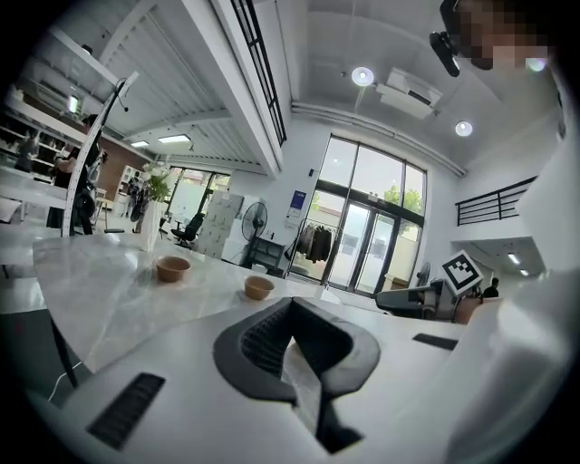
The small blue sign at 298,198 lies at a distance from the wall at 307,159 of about 4 feet.
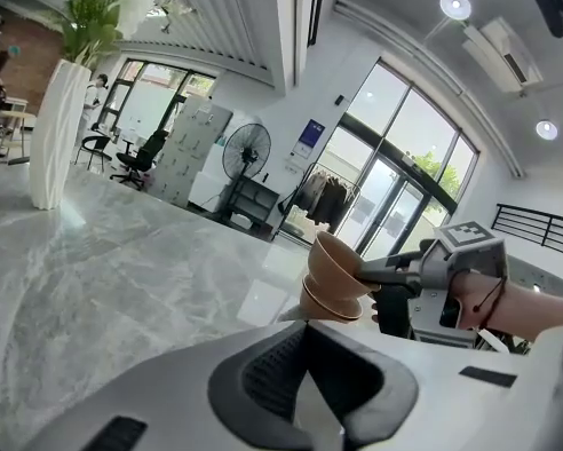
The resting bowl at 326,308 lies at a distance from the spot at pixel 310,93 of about 12 feet.
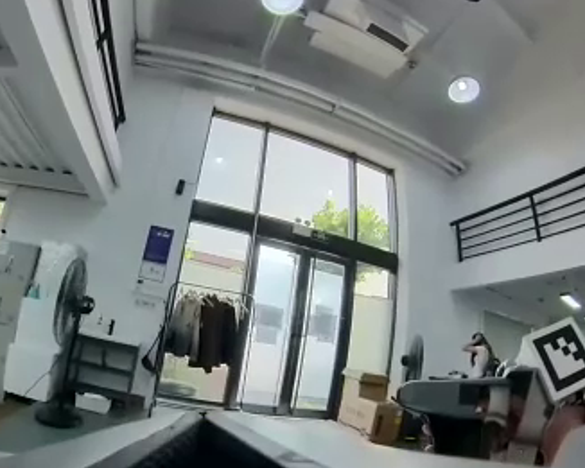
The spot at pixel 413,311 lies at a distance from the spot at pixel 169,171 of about 14 feet.
